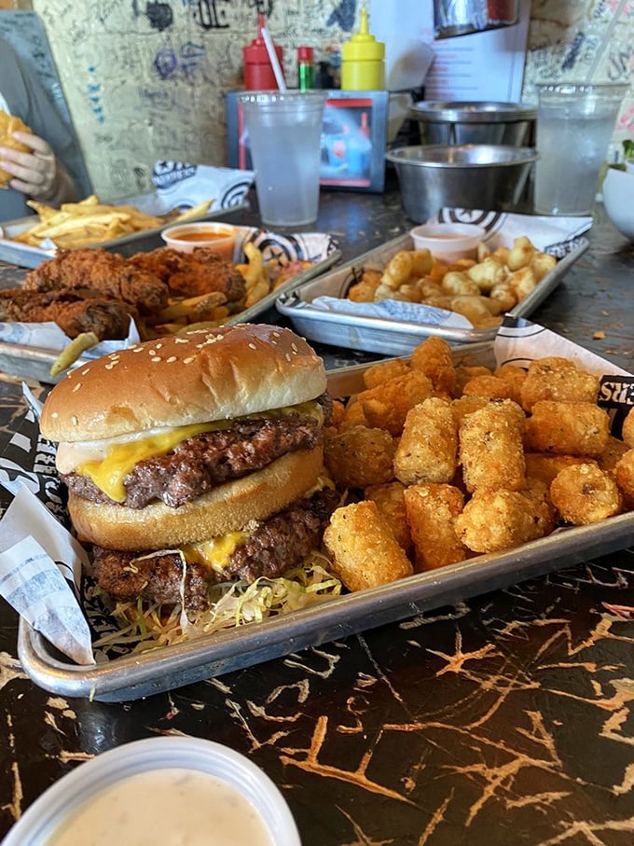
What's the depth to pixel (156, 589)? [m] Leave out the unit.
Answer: 0.424
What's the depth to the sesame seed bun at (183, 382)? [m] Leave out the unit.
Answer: 0.425
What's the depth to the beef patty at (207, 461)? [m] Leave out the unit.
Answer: 0.419
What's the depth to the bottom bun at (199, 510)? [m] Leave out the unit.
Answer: 0.427
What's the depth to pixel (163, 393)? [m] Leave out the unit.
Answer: 0.423
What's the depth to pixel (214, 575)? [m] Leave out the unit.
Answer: 0.434
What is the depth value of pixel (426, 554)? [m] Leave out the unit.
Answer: 0.435
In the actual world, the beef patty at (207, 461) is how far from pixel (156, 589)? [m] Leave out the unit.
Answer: 0.060
